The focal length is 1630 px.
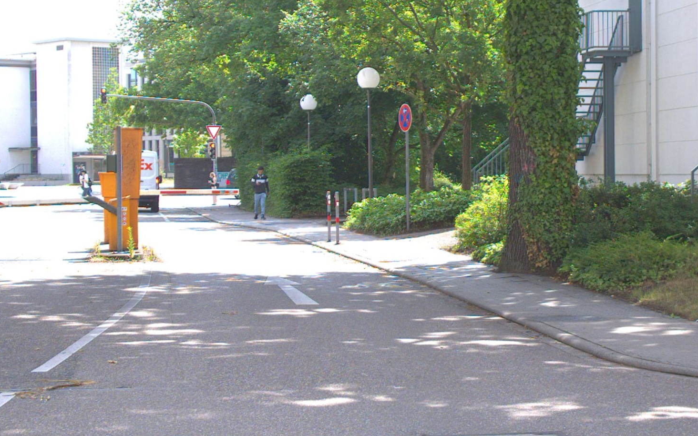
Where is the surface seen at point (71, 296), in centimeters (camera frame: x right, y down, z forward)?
(-307, 86, 1809)

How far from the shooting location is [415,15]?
40555mm

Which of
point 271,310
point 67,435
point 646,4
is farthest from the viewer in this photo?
point 646,4

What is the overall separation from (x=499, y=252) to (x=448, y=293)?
551 cm

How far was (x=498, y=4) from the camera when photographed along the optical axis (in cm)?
3689

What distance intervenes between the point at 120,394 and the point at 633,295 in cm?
855

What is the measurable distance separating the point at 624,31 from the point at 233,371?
32.1 meters

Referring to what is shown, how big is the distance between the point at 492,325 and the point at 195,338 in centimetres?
290

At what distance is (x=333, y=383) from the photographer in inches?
443

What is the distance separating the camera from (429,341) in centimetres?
1383

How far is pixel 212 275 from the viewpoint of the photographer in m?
21.7

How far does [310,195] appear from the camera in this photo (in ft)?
172

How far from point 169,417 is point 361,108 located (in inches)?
1950

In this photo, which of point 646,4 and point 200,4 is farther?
point 200,4

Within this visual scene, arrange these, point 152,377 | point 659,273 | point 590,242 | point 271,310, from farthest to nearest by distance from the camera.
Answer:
point 590,242, point 659,273, point 271,310, point 152,377

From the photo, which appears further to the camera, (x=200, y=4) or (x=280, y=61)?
(x=200, y=4)

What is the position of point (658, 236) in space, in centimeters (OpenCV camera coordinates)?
(367, 22, 1935)

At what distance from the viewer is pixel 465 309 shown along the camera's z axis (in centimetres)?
1697

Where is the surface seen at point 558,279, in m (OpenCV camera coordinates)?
(2.54, 0.74, 19.80)

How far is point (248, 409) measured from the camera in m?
9.91

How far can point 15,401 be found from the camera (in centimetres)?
1027

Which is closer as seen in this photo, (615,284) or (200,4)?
(615,284)

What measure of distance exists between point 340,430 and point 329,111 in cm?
4863
